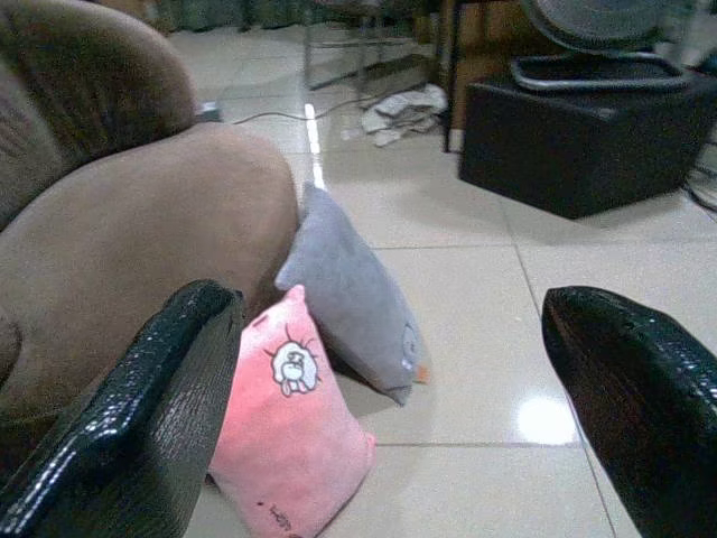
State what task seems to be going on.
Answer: Probably picking up cushions from the floor
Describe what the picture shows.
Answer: Two black gripper fingers frame a pink cushion and a grey cushion on a shiny tiled floor beside a brown sofa, with a black box and a crumpled cloth farther back.
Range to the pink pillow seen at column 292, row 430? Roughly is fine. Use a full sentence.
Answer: Looking through the camera, the pink pillow seen at column 292, row 430 is about 59 cm away.
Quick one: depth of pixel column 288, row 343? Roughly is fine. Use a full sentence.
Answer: In this image, the depth of pixel column 288, row 343 is roughly 59 cm.
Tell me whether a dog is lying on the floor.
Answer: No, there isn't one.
